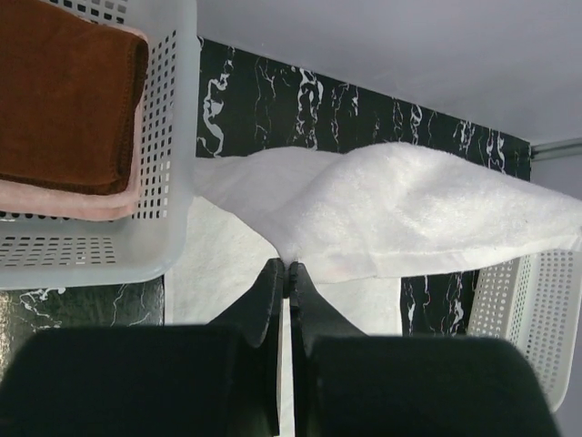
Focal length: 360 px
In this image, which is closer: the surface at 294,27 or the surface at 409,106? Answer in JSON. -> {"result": "surface at 294,27"}
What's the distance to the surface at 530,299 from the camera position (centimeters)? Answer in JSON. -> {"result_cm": 75.4}
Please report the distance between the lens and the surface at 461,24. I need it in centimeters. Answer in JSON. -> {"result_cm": 36.8}
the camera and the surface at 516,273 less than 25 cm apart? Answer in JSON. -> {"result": false}
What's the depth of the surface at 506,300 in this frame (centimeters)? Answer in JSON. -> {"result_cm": 59.1}
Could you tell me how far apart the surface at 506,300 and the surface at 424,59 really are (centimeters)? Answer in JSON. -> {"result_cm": 41.5}
